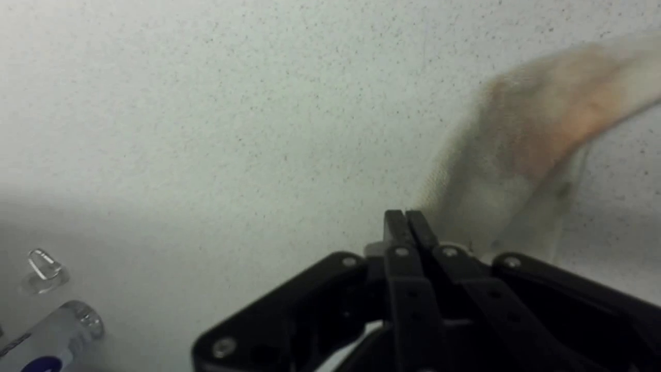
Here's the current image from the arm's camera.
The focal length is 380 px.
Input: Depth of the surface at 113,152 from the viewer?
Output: 0.430 m
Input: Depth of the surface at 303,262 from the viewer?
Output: 0.416 m
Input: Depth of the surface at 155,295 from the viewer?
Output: 0.516 m
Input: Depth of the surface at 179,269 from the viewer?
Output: 0.480 m
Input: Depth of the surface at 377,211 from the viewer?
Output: 0.362 m
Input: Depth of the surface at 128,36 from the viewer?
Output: 0.365 m
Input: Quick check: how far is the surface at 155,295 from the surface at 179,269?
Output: 0.074 m
